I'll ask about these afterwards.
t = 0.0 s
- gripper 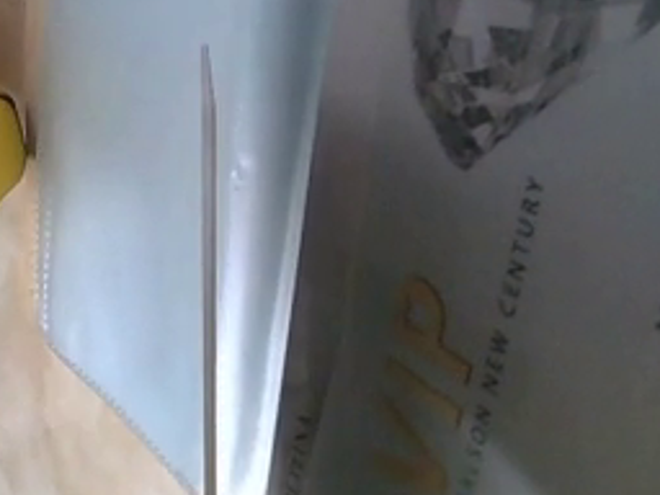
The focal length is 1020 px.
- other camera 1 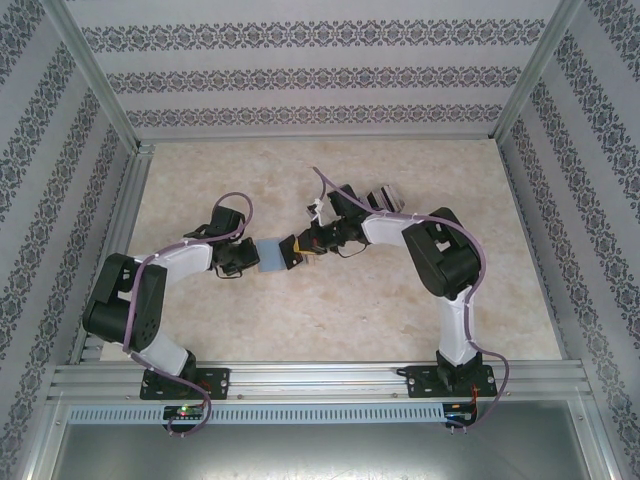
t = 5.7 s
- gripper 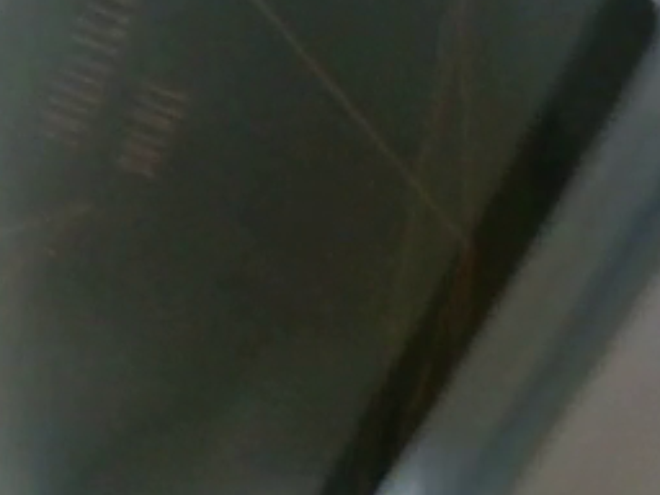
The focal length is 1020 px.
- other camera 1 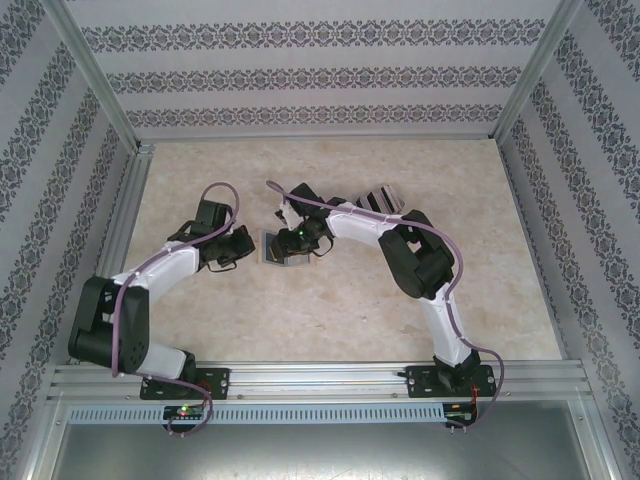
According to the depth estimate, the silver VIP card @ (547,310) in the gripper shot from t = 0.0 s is 3.9 inches from the camera.
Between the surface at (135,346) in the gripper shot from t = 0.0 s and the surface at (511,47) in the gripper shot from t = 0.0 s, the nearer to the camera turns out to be the surface at (511,47) in the gripper shot from t = 0.0 s.
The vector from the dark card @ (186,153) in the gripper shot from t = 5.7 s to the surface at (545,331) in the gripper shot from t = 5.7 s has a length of 1.4 inches.
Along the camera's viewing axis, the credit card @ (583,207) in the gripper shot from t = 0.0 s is 3.7 inches out.
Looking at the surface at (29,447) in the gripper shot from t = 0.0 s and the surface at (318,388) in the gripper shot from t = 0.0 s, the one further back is the surface at (29,447) in the gripper shot from t = 0.0 s.
